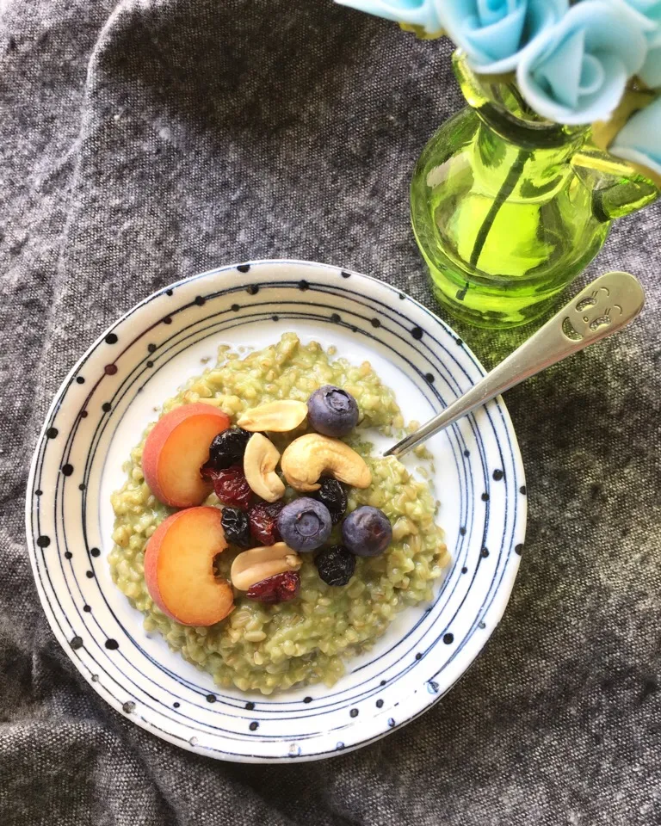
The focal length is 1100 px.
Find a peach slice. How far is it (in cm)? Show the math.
Location: (188, 567)
Edges: (183, 510), (194, 625)
Size in the image = √((194 - 183)² + (625 - 510)²) = 116 px
Physical size ≈ 3.4 cm
Distance from the camera = focal length · physical size / size in the image = 1100 · 3.4 / 116 = 32.2 cm
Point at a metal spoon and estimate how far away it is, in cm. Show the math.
Location: (546, 348)
Edges: (384, 453), (639, 283)
Size in the image = √((639 - 384)² + (453 - 283)²) = 306 px
Physical size ≈ 9.2 cm
Distance from the camera = focal length · physical size / size in the image = 1100 · 9.2 / 306 = 33.1 cm
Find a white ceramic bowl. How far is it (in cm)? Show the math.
Location: (120, 422)
Edges: (268, 261), (271, 760)
Size in the image = √((271 - 268)² + (760 - 261)²) = 499 px
Physical size ≈ 16.2 cm
Distance from the camera = focal length · physical size / size in the image = 1100 · 16.2 / 499 = 35.7 cm
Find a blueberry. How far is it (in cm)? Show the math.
Location: (305, 524)
Edges: (278, 529), (330, 519)
Size in the image = √((330 - 278)² + (529 - 519)²) = 53 px
Physical size ≈ 1.6 cm
Distance from the camera = focal length · physical size / size in the image = 1100 · 1.6 / 53 = 33.2 cm
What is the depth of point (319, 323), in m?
0.371
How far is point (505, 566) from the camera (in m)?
0.341
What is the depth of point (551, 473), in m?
0.370
